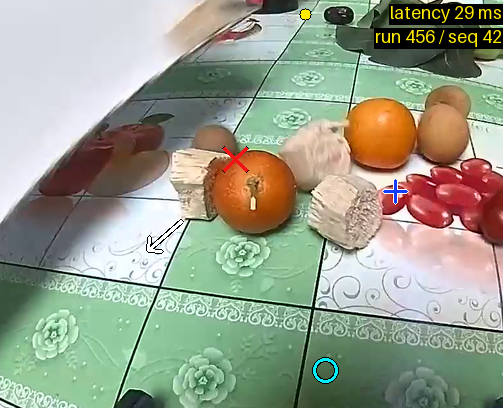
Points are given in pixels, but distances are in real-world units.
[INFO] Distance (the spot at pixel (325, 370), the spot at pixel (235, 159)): 81 millimeters
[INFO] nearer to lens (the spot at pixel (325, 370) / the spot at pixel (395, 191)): the spot at pixel (325, 370)
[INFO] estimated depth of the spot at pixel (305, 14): 383 millimeters
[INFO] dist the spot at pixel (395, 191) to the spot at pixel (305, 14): 291 millimeters
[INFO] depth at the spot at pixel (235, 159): 148 millimeters
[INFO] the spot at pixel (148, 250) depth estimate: 160 millimeters
